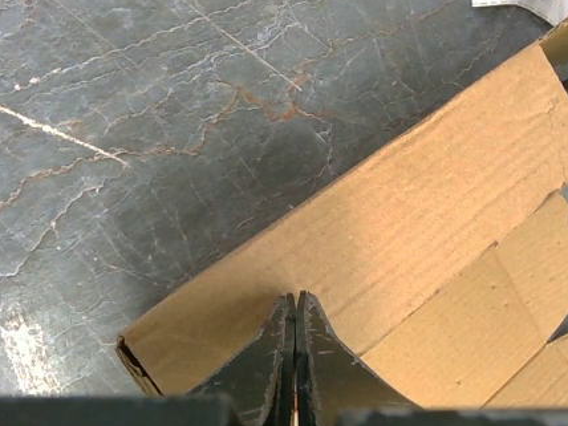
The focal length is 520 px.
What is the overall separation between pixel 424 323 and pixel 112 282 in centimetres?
15.1

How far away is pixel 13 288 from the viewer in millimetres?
211

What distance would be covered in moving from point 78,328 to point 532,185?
18.5 centimetres

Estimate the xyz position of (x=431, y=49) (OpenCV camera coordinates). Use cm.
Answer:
(7.9, -8.7, 28.0)

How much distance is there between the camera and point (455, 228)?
0.169 meters

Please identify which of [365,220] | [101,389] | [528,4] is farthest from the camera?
[528,4]

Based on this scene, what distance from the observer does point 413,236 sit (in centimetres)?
16.4

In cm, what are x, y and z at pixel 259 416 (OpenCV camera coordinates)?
(-0.3, 2.7, 6.7)

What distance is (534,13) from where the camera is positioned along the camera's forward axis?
302 mm

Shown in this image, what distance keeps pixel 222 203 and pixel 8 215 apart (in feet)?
0.286

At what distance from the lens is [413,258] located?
16.4 centimetres

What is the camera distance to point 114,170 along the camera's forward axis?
22.7 cm

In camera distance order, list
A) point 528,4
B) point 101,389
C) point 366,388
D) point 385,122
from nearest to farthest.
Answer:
1. point 366,388
2. point 101,389
3. point 385,122
4. point 528,4

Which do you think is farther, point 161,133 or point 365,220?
point 161,133

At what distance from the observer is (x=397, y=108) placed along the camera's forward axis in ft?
0.886

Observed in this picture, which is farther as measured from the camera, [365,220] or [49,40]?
[49,40]

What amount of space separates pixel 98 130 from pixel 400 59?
6.06 inches

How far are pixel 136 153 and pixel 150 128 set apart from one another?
0.013 metres

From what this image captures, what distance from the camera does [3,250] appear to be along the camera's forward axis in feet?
0.693

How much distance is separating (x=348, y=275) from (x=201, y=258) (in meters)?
0.095

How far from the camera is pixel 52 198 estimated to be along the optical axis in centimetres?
21.8

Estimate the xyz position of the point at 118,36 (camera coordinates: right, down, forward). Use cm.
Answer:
(-7.2, -7.7, 23.3)
